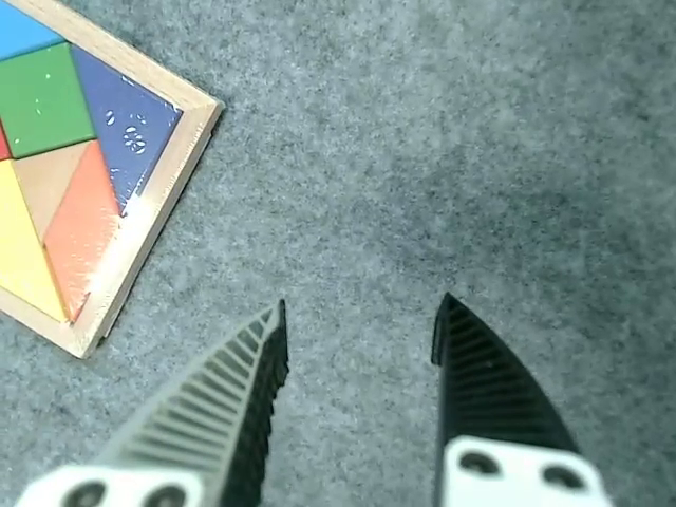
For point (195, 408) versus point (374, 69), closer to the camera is point (195, 408).
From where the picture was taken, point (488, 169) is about 0.179 meters away.
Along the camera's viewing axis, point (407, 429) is 0.200 meters out.
